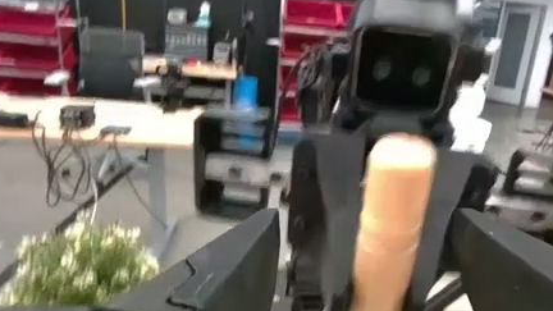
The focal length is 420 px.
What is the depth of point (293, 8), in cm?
440.3
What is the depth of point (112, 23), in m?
4.440
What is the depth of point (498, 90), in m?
5.386
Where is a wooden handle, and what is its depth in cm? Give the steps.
Pixel: (403, 154)
Edge pixels: (354, 256), (412, 265)
Size in pixels = √((412 − 354)² + (265 − 256)²) = 59 px
True size ≈ 1.6 cm
Depth = focal length × true size / size in pixels = 420 × 1.6 / 59 = 11.4 cm
